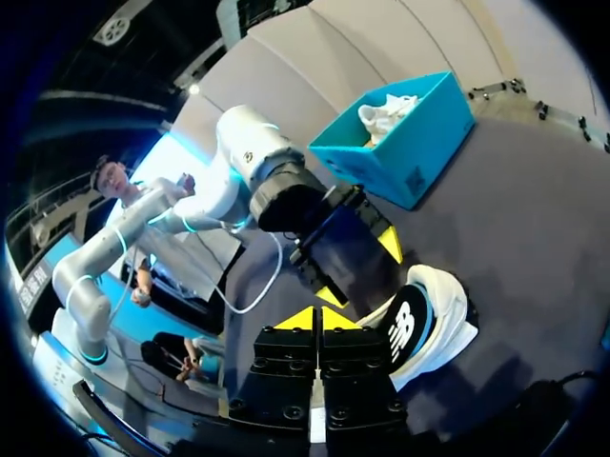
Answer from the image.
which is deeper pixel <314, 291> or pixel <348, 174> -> pixel <348, 174>
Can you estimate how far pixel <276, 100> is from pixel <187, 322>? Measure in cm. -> 291.7
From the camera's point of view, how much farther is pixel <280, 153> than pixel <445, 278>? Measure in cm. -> 11.6
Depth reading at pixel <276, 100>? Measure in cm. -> 138.4
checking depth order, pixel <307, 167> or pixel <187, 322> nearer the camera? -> pixel <307, 167>
